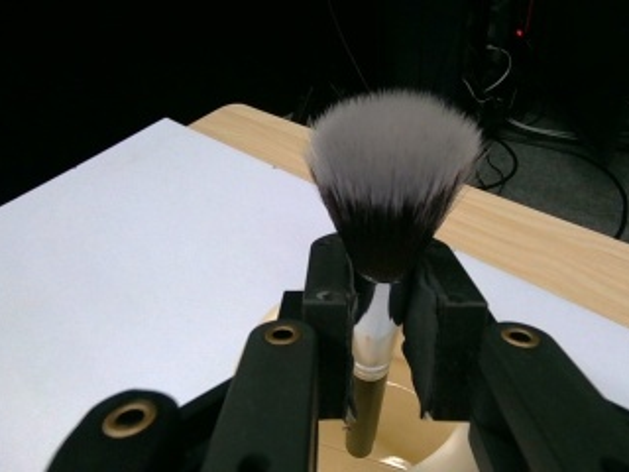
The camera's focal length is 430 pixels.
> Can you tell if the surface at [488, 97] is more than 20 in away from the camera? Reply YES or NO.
YES
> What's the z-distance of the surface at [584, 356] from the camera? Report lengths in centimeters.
about 23.9 cm
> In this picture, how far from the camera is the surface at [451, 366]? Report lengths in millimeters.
about 75 mm
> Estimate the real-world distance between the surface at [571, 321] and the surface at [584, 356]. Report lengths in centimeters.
about 2.4 cm
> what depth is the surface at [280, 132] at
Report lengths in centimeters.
about 51.0 cm
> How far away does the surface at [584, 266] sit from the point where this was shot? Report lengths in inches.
about 12.1 in
